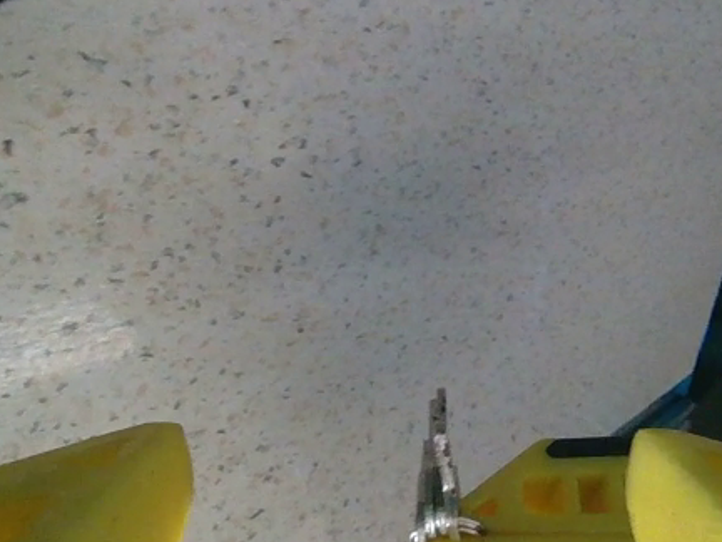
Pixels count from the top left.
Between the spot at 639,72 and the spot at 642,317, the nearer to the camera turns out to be the spot at 639,72.
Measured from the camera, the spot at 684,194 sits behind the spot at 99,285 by ten inches.
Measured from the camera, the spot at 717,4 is fourteen inches away.
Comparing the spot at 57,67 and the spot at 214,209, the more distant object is the spot at 214,209.
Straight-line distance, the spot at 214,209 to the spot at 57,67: two inches.
